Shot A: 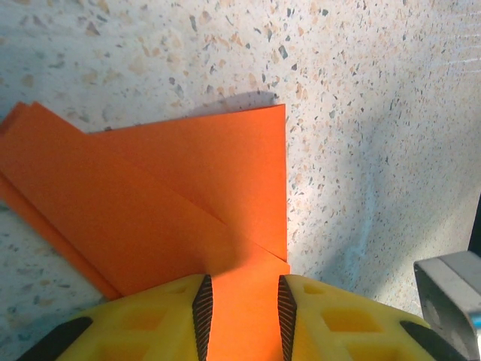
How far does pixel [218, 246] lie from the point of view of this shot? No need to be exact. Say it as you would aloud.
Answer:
nine centimetres
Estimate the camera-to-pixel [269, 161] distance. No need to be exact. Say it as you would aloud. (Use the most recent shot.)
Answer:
ten centimetres
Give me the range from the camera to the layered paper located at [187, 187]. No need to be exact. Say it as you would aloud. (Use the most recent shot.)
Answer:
eight centimetres
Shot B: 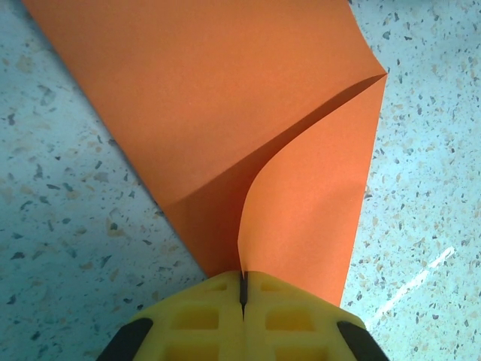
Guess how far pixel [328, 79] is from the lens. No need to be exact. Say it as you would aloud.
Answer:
eleven centimetres
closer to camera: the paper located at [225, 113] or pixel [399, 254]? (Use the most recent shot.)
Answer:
the paper located at [225, 113]
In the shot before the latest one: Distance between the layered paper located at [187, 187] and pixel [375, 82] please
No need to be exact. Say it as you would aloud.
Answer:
twelve centimetres
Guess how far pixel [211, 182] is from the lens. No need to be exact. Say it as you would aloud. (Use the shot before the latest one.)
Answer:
nine centimetres
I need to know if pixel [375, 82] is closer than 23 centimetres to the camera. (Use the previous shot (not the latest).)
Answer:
yes
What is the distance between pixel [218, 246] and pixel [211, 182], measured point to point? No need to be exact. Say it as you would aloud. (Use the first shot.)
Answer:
two centimetres
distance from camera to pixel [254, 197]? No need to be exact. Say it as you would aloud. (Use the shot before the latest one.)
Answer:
ten centimetres
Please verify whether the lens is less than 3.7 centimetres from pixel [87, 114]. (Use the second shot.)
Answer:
no
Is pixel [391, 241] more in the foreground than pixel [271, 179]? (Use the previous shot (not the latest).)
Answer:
no
